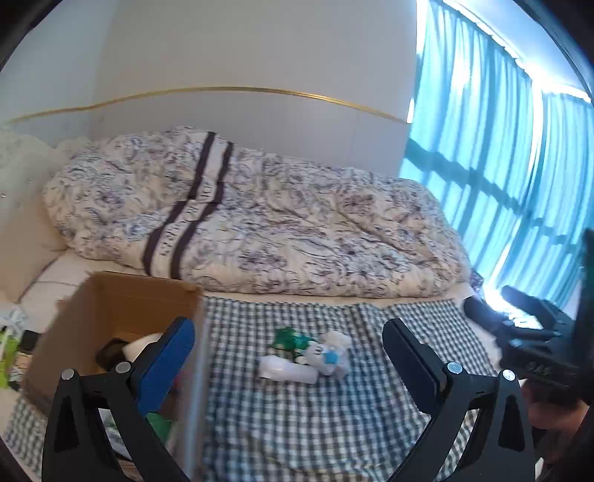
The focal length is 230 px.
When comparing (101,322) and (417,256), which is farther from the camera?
(417,256)

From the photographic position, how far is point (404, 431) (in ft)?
0.84

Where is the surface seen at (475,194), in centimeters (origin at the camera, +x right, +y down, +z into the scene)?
(146.3, -47.1, 128.9)

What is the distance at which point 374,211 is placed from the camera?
0.72 m

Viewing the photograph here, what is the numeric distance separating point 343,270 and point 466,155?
1.47m

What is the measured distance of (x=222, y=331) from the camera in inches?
16.77

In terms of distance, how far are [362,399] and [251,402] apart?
0.19 m

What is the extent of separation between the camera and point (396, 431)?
26.0 centimetres

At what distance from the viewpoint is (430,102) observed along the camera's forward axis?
989mm

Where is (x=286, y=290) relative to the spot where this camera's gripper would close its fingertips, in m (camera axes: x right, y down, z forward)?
(-0.003, 0.050, 0.402)

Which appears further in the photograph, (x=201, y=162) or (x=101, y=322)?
(x=201, y=162)

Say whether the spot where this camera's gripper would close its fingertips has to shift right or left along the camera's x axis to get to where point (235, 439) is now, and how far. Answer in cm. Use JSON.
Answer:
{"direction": "left", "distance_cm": 7.2}

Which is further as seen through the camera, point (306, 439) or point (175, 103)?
point (175, 103)

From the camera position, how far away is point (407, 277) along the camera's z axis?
552 millimetres

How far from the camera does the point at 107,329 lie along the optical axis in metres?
0.32

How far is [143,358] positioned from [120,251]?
0.58 metres

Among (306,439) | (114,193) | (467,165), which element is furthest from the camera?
(467,165)

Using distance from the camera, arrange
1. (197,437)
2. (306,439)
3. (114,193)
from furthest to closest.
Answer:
(114,193) > (306,439) > (197,437)

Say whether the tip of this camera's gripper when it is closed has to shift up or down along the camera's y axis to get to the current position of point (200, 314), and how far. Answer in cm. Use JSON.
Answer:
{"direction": "down", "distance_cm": 4.6}

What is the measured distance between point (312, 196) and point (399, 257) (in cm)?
36.7

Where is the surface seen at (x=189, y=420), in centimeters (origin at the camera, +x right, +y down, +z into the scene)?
(-10.0, 16.8, 17.0)

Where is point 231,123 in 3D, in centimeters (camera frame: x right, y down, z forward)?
(-29.4, -68.5, 102.9)

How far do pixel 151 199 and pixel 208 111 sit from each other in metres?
0.66

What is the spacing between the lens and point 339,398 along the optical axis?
1.059ft

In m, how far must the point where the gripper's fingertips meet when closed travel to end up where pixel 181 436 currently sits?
0.16

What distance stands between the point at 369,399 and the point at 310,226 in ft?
1.73

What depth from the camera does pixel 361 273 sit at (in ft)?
1.80
